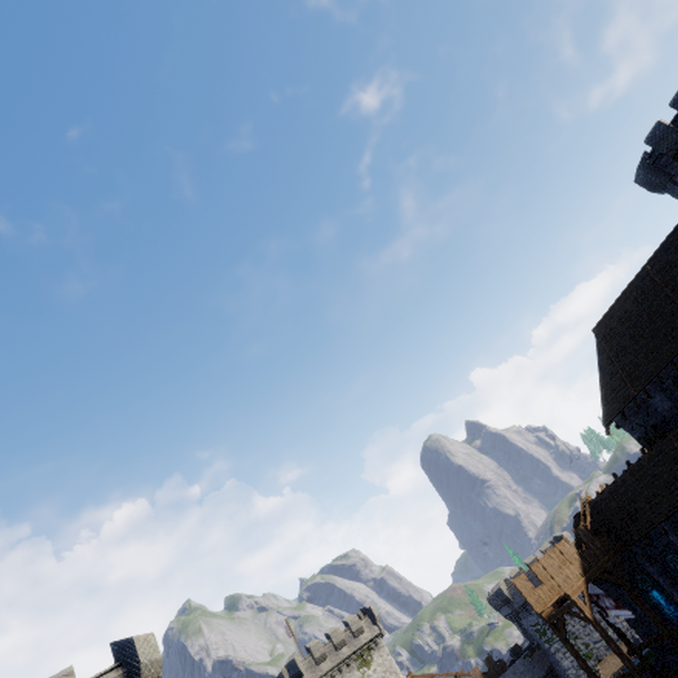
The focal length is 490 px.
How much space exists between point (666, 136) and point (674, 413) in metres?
16.8

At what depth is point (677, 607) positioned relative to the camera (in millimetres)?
31886

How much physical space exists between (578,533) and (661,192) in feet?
71.2

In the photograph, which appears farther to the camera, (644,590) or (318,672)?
(318,672)

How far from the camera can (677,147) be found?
27511mm

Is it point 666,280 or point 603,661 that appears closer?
point 666,280

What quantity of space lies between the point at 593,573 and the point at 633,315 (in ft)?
55.0

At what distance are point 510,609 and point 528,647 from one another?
23.8ft

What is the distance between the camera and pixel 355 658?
181 feet

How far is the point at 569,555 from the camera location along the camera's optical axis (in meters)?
31.2

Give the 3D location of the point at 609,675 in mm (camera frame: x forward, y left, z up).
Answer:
(55890, -28869, -35648)

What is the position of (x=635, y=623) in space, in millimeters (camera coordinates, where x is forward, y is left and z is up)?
(34272, -19545, -18528)

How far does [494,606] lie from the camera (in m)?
67.3

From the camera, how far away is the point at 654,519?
1231 inches

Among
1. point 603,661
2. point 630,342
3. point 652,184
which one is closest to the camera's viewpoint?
point 652,184

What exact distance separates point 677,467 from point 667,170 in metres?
17.5

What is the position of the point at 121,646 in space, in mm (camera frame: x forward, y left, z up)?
(22713, 9683, -13465)

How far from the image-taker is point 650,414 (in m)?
33.1

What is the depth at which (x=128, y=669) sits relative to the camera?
22.2m

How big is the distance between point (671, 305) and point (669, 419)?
23.8ft

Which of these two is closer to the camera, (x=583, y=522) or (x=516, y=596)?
(x=583, y=522)

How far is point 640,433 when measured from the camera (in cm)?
3398

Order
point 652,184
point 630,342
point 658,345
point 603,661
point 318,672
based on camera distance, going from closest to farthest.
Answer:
point 652,184
point 658,345
point 630,342
point 318,672
point 603,661
